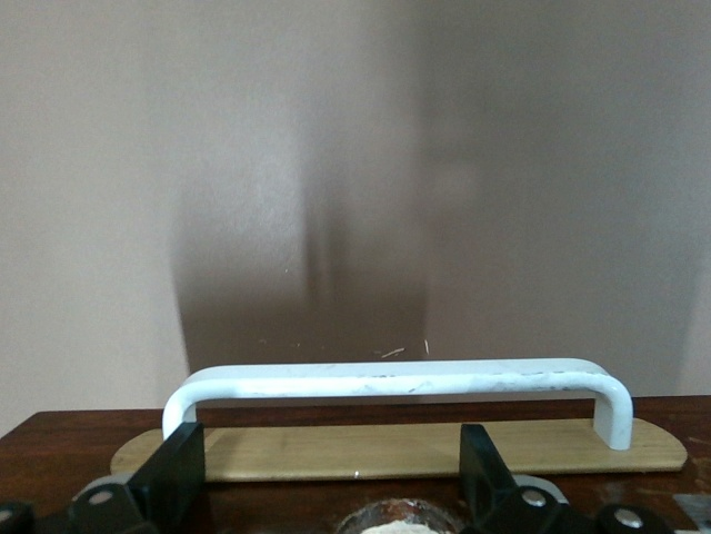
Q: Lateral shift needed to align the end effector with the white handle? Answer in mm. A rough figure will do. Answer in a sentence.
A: That's 8 mm left.
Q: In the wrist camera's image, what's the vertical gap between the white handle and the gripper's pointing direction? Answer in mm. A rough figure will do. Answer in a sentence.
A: Move 28 mm up.
